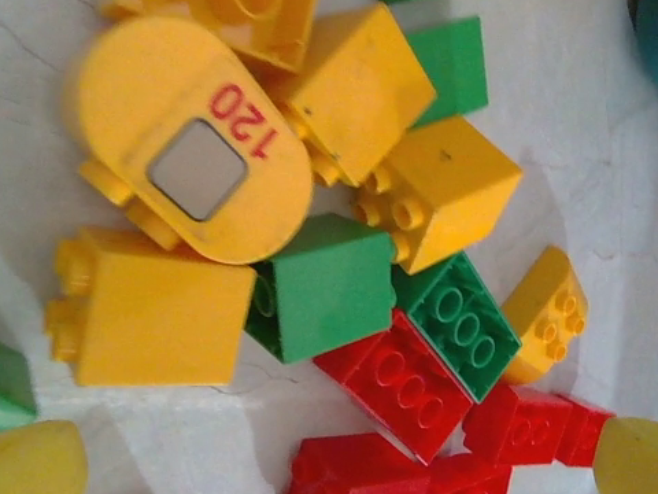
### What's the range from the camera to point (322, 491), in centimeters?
Seen from the camera, point (322, 491) lies at a depth of 18.1 cm.

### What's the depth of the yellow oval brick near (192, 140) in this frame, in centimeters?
Relative to the camera, the yellow oval brick near (192, 140) sits at a depth of 12.1 cm.

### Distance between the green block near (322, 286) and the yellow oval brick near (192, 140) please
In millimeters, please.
The yellow oval brick near (192, 140) lies at a distance from the green block near (322, 286) of about 54 mm.

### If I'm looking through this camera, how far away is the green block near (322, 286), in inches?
In camera coordinates, the green block near (322, 286) has a depth of 5.9 in.

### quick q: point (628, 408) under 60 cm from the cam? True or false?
True.

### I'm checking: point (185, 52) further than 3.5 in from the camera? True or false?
True.

